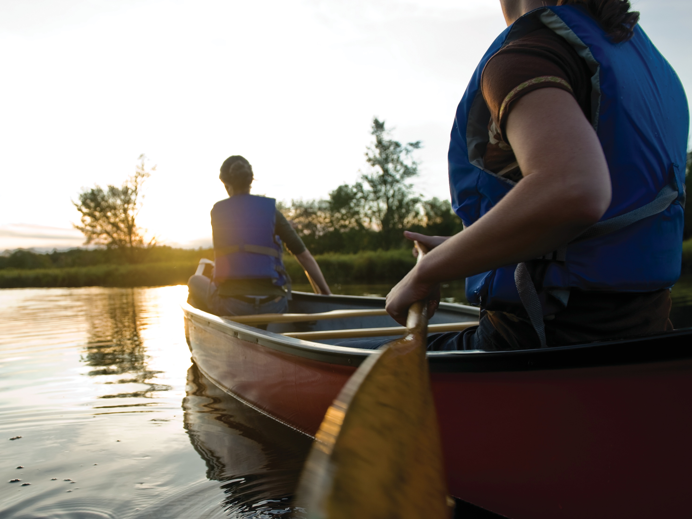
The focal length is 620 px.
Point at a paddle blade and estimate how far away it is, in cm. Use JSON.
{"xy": [384, 517], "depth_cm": 75.1}
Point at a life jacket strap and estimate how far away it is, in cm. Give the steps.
Pixel: (591, 232)
Edges: (521, 302), (674, 183)
Size in pixels = √((674 − 521)² + (302 − 183)²) = 194 px
Actual size ≈ 37.8 cm
Distance = focal length × actual size ÷ size in pixels = 620 × 37.8 ÷ 194 = 120.8 cm
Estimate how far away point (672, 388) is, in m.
1.17
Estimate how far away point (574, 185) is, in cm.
100.9
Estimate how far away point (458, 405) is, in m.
1.57
